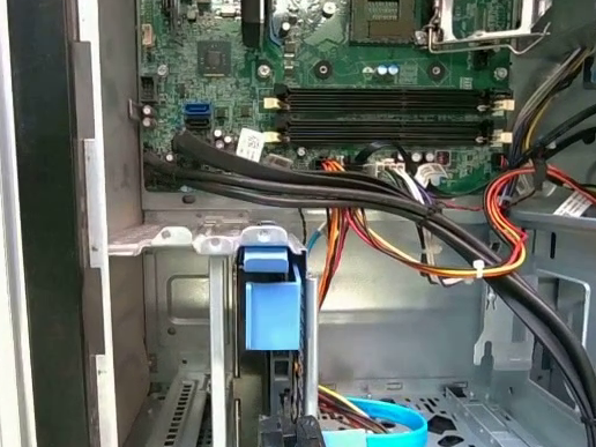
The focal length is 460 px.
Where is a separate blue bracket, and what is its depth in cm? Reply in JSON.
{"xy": [273, 302], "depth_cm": 17.5}
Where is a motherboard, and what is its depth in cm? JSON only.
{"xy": [305, 59], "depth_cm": 29.9}
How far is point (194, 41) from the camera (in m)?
0.296
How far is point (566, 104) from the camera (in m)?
0.312
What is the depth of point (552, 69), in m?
0.309
